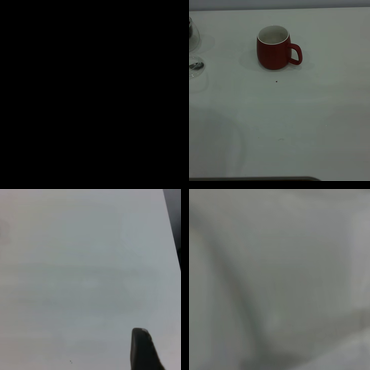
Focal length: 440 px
Depth of point (270, 262) from the viewer, in inches? Use a full sentence. Answer: In camera coordinates, point (270, 262) has a depth of 5.1 in.
Depth of point (215, 295) from the viewer, in inches? Use a full sentence. Answer: In camera coordinates, point (215, 295) has a depth of 4.5 in.
Depth of point (233, 346) from the viewer, in inches? Use a full sentence. Answer: In camera coordinates, point (233, 346) has a depth of 4.7 in.
Depth of point (369, 191) from the viewer, in inches? Use a full sentence. Answer: In camera coordinates, point (369, 191) has a depth of 6.2 in.
Depth of point (307, 219) from the viewer, in inches? Use a full sentence. Answer: In camera coordinates, point (307, 219) has a depth of 5.4 in.
Depth of point (215, 292) from the viewer, in inches? Use a full sentence. Answer: In camera coordinates, point (215, 292) has a depth of 4.5 in.
Estimate how far from the lens point (280, 312) is. [inches] Use a full sentence. Answer: From the viewpoint of this photo, point (280, 312) is 5.2 in away.
Give me the direct distance from point (215, 295) to point (280, 312). [inches] Use a full sentence. Answer: The vector from point (215, 295) to point (280, 312) has a length of 1.0 in.
